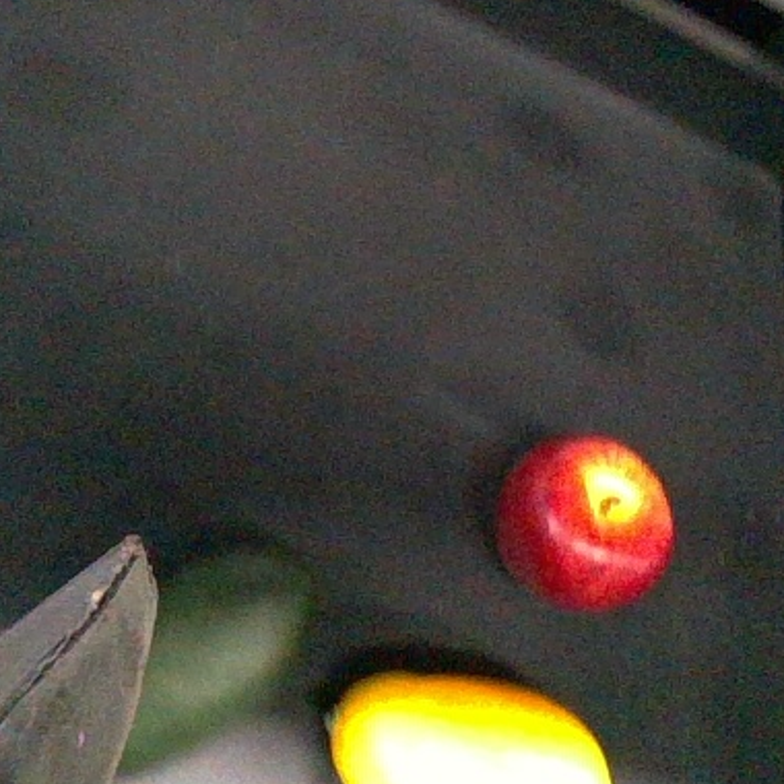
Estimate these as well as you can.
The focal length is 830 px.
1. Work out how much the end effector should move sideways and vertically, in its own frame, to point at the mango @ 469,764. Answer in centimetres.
Right: 1.6 cm; down: 22.5 cm
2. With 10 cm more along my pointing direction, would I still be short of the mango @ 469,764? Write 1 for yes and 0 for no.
1
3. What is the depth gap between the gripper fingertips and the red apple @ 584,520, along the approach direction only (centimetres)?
Approx. 22.2 cm
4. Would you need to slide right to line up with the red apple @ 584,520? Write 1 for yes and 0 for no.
1
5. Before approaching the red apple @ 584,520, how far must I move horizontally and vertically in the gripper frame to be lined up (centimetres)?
Right: 7.3 cm; down: 18.0 cm
